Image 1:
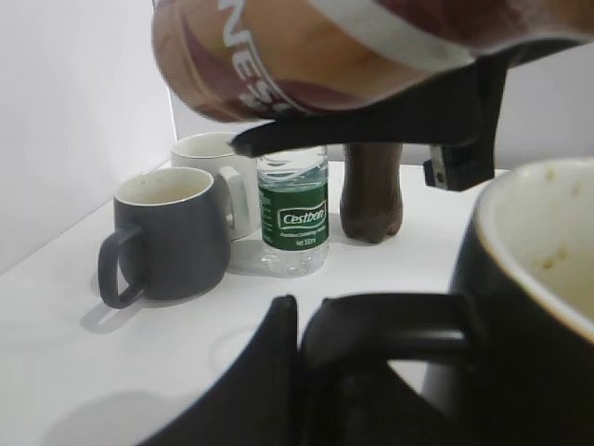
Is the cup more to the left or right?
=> Left.
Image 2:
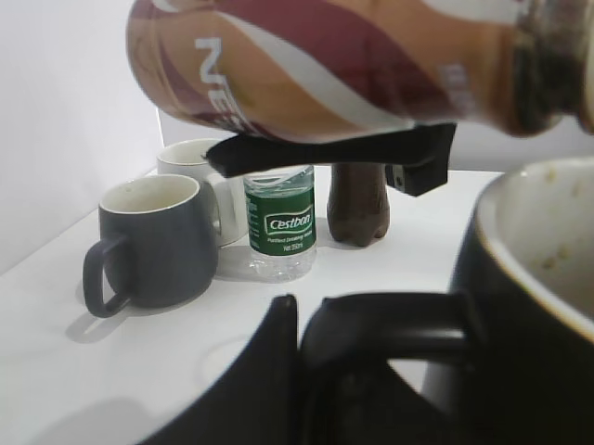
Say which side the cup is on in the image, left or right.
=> Left.
